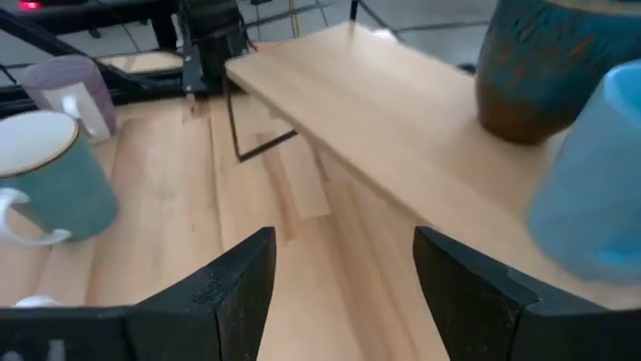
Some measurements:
left or right from the gripper to the mug near (54, 184):
Left.
left or right from the gripper to the teal patterned pot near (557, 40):
Right.
Tool tip up/down in camera frame to the teal patterned pot:
Up.
the teal patterned pot depth from viewpoint:
19.6 cm.
sensor-to-mug near (54, 184) distance:
30.4 cm.
